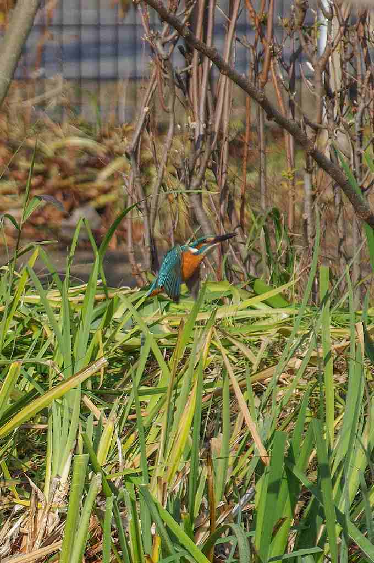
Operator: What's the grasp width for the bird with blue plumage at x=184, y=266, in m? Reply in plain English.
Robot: The width across the bird with blue plumage at x=184, y=266 works out to 0.067 metres.
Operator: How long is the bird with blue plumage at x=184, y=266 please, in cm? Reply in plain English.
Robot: From one end to the other, the bird with blue plumage at x=184, y=266 is roughly 15.0 centimetres.
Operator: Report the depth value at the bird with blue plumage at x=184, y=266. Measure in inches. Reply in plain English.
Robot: From the lens, the bird with blue plumage at x=184, y=266 is about 59.0 inches away.
